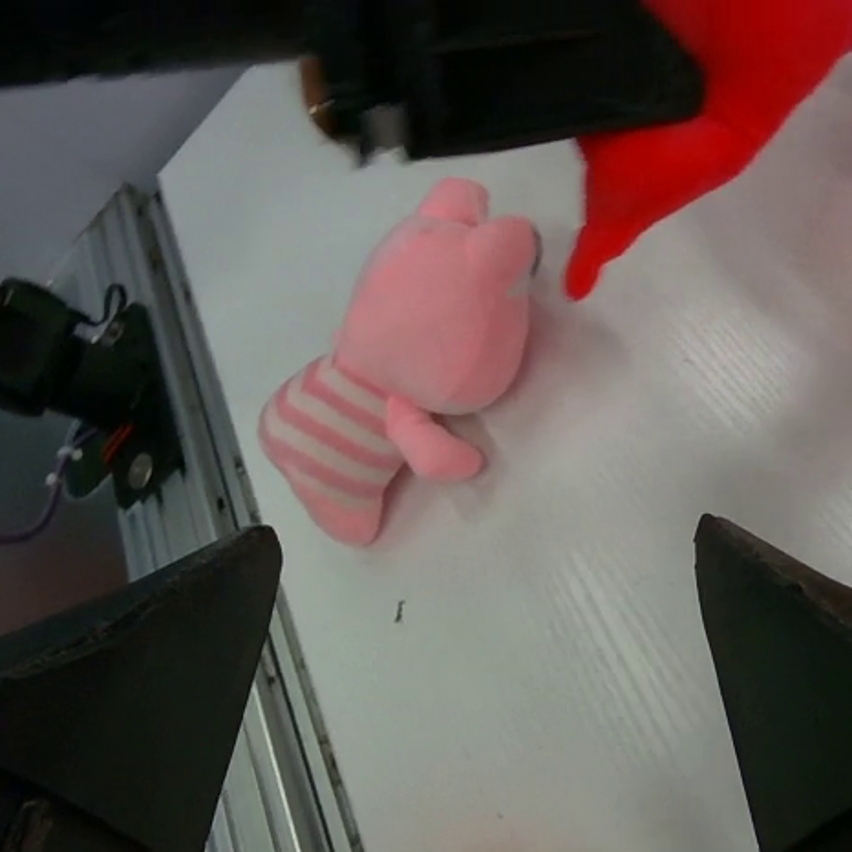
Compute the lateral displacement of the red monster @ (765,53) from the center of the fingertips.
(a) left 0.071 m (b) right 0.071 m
b
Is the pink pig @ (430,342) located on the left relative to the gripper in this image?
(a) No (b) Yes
b
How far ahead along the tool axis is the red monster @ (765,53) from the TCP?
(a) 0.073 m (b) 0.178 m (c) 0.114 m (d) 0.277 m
c
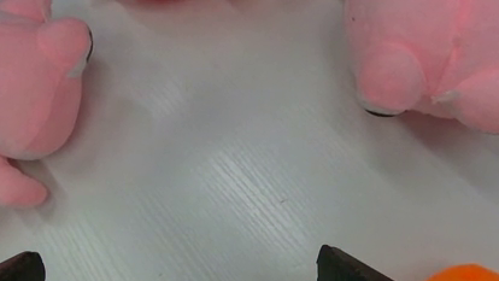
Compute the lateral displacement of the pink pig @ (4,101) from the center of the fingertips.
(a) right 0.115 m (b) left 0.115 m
b
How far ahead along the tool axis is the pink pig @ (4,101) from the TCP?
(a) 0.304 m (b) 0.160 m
b
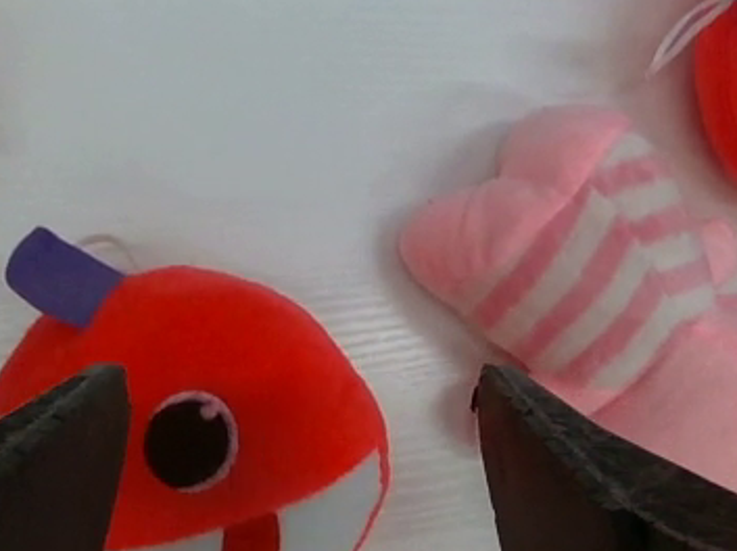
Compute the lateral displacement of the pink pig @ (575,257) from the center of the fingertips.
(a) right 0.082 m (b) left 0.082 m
a
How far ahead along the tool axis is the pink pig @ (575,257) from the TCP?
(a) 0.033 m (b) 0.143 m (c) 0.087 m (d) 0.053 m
c
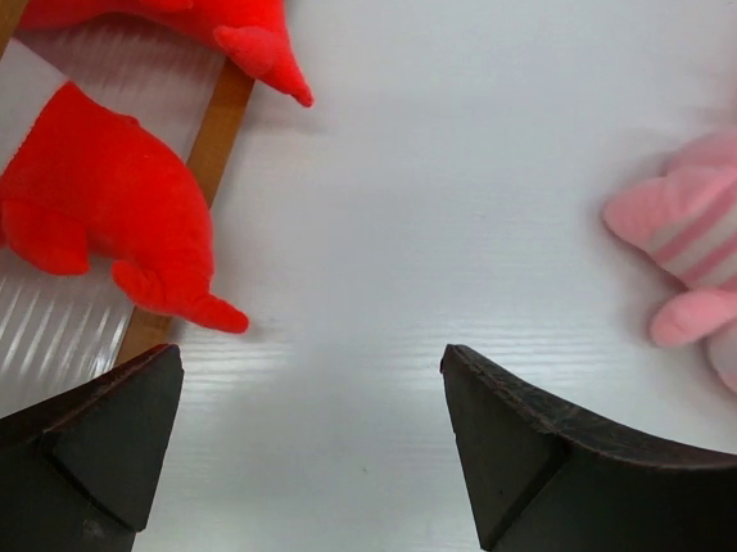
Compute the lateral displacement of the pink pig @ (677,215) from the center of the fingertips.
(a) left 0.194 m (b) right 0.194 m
b
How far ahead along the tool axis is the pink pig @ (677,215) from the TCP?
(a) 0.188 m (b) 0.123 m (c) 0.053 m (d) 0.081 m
b
